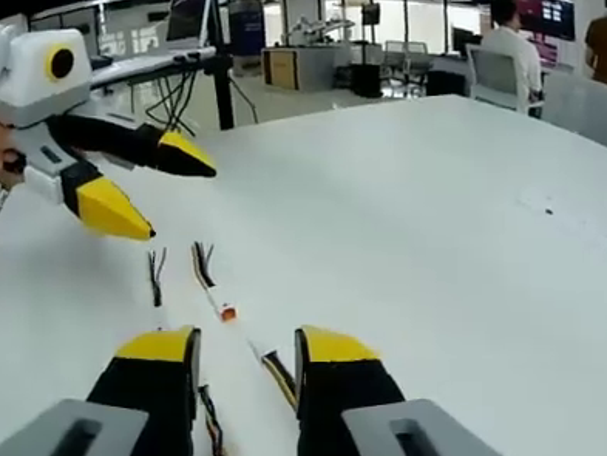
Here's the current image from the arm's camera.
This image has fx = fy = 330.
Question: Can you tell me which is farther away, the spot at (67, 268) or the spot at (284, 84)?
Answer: the spot at (284, 84)

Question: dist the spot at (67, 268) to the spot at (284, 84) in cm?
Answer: about 509.2cm

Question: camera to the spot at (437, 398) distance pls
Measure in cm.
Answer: about 15.7cm

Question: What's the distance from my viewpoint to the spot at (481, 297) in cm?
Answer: about 22.2cm

